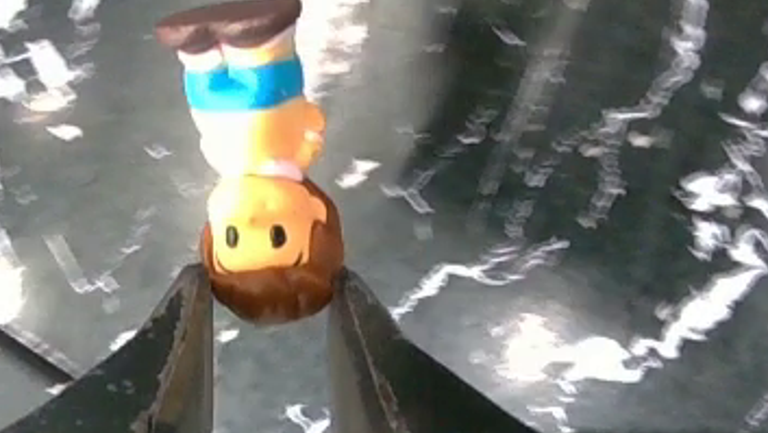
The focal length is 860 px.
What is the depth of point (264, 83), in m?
0.125
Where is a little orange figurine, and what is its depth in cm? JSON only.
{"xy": [270, 236], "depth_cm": 12.9}
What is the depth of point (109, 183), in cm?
21.3
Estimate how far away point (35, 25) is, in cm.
21.1
